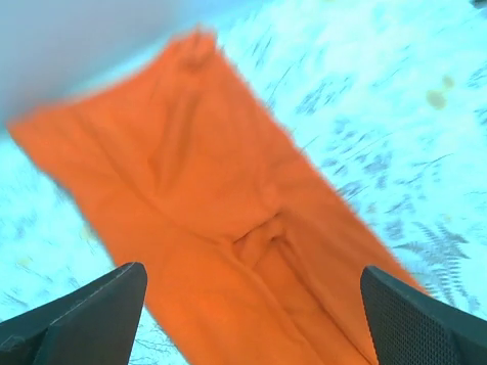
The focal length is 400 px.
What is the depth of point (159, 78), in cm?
43.3
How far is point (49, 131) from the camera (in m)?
0.394
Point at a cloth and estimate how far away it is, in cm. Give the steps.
Location: (183, 174)
Opposite edges: (163, 327), (334, 194)
Size in the image = √((334 − 163)² + (327 − 194)²) = 217 px
Actual size ≈ 22.5 cm
Distance from the camera = focal length × actual size ÷ size in the image = 400 × 22.5 ÷ 217 = 41.5 cm
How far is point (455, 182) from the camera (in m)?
0.487
